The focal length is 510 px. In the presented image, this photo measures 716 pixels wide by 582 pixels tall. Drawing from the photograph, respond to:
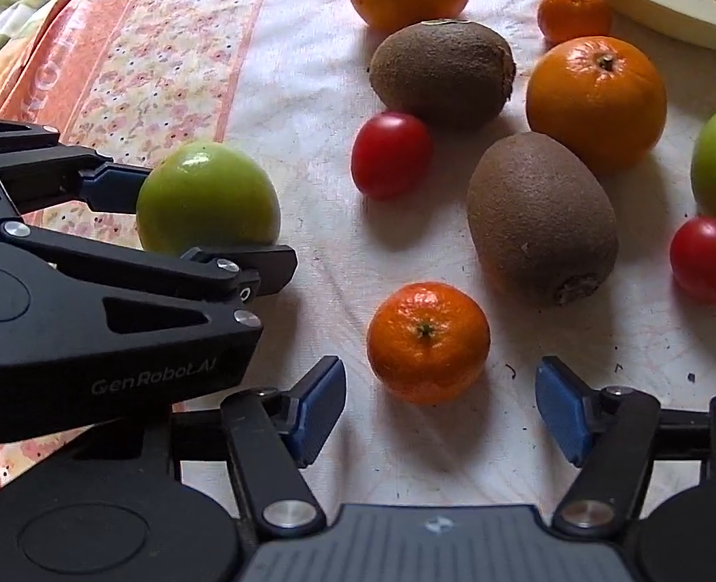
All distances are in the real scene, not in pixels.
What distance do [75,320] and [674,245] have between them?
0.188 m

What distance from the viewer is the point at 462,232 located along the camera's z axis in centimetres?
19.3

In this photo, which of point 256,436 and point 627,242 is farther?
point 627,242

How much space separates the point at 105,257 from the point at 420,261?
11.6 centimetres

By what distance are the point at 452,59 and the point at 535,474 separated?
0.156 metres

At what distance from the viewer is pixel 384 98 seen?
0.204 metres

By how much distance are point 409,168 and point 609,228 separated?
3.07 inches

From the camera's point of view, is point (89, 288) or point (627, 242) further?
point (627, 242)

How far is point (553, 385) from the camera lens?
0.115 m

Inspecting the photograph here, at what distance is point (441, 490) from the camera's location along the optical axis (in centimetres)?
15.9

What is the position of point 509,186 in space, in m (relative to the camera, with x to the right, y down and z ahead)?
(0.050, -0.035, 0.161)

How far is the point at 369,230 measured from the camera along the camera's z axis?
199 millimetres

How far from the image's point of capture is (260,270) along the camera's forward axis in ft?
0.557

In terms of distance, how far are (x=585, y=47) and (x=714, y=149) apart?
6.4 centimetres

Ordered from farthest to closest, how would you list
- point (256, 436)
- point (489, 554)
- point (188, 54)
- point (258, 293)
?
point (188, 54) → point (258, 293) → point (256, 436) → point (489, 554)

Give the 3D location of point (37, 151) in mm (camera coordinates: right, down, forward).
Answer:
(-112, -44, 144)

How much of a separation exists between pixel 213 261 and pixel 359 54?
15.1 centimetres

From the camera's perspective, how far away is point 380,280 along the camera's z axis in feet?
0.627

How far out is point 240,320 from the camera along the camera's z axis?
120 millimetres

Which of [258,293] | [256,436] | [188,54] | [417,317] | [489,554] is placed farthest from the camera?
[188,54]

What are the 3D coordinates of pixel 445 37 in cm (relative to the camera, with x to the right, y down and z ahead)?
(3.2, -10.0, 18.1)

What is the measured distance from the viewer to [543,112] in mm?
174

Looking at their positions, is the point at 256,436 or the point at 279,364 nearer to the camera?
the point at 256,436
